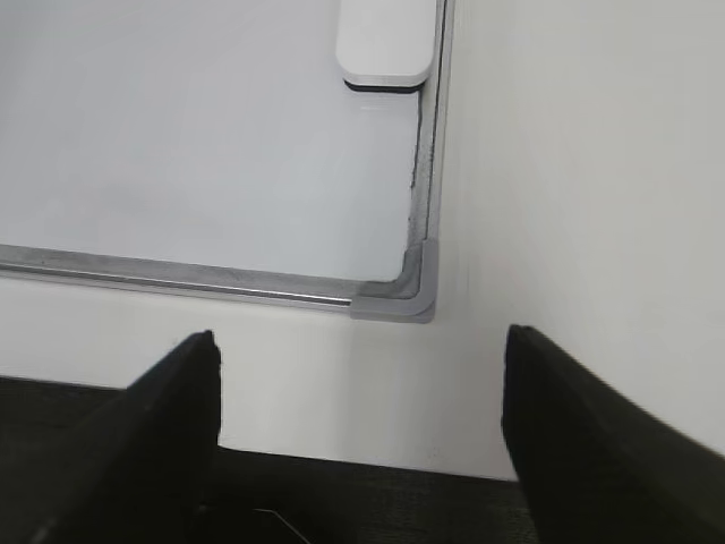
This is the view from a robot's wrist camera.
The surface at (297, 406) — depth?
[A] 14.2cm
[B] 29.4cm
[B] 29.4cm
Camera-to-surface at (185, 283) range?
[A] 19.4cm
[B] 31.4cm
[B] 31.4cm
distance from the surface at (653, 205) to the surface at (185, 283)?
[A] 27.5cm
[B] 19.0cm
[A] 27.5cm
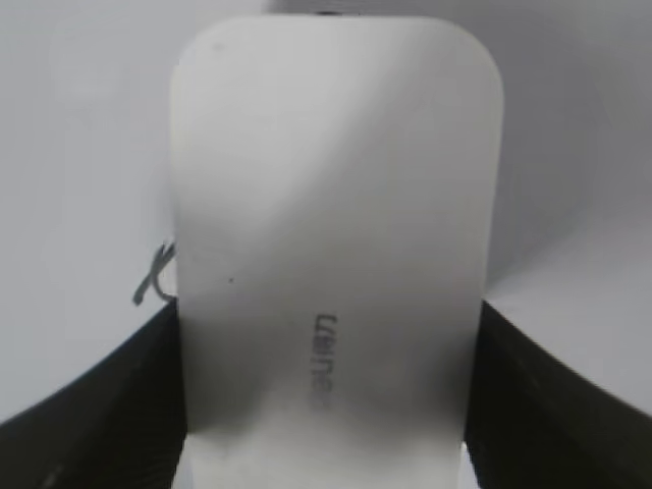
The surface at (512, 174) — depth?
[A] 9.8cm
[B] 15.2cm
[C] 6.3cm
[B] 15.2cm
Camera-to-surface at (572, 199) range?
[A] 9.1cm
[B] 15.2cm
[B] 15.2cm
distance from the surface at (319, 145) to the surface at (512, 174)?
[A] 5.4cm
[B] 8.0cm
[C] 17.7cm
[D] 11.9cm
[B] 8.0cm
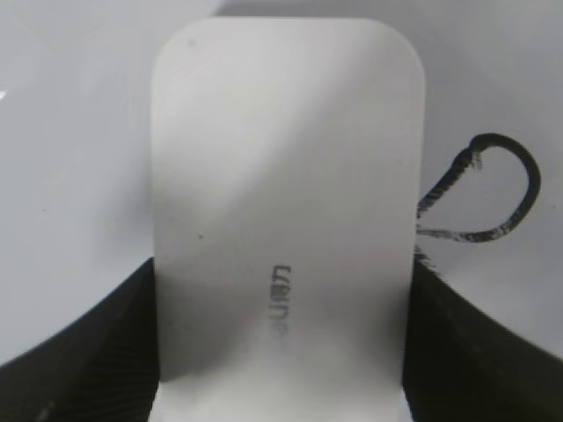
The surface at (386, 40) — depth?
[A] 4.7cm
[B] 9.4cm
[B] 9.4cm
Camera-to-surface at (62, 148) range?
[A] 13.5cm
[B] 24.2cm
[A] 13.5cm
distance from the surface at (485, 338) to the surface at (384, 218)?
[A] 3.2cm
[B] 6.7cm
[A] 3.2cm
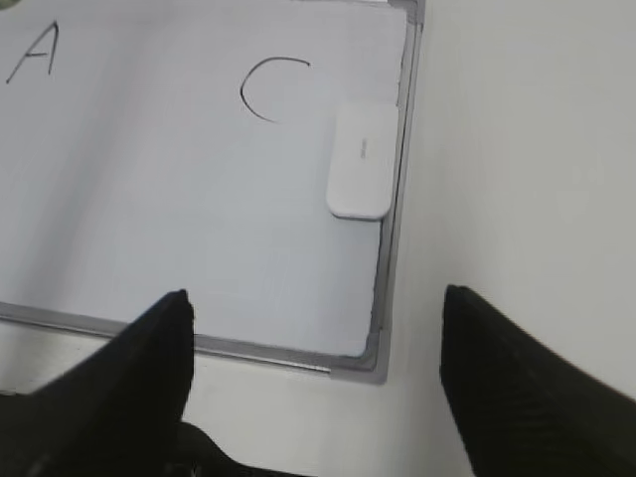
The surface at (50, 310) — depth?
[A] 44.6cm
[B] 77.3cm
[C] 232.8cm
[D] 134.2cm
[A] 44.6cm
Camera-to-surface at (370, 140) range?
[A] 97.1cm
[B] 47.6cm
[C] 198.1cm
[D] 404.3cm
[B] 47.6cm
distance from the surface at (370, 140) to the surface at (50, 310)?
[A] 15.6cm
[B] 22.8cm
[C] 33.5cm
[C] 33.5cm
